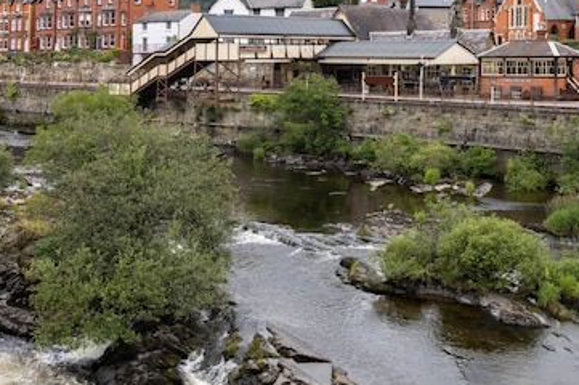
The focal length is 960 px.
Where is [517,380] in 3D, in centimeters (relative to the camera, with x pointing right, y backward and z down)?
(623, -2596, 515)

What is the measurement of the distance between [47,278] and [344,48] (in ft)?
174

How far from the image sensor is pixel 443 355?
1104 inches

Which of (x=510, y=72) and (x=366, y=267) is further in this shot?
(x=510, y=72)

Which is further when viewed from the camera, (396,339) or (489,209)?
(489,209)

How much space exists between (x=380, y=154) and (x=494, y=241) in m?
26.9

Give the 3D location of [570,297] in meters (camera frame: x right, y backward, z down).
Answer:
(9.50, -32.18, 3.55)

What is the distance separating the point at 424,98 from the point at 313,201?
16070 mm

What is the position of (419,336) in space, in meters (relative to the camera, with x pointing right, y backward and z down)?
(4.04, -29.73, 4.46)

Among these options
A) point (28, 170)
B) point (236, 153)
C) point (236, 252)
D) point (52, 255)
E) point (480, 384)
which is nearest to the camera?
point (480, 384)

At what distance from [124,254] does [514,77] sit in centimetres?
4247

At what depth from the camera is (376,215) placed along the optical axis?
47.7m

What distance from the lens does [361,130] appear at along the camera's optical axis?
66.3 m

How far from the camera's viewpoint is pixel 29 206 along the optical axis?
3601 centimetres

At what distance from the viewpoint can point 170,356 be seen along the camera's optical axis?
27.7m

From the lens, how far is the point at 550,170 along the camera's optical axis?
54.4 meters

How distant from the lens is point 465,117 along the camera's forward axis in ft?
199

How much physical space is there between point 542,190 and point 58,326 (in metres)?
33.5

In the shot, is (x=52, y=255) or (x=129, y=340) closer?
(x=129, y=340)

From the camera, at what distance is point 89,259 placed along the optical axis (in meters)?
29.1

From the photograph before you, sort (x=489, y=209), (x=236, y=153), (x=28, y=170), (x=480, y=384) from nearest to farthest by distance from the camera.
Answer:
(x=480, y=384), (x=489, y=209), (x=28, y=170), (x=236, y=153)

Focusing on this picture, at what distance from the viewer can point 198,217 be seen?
3200 cm

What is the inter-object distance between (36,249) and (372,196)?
77.8 feet
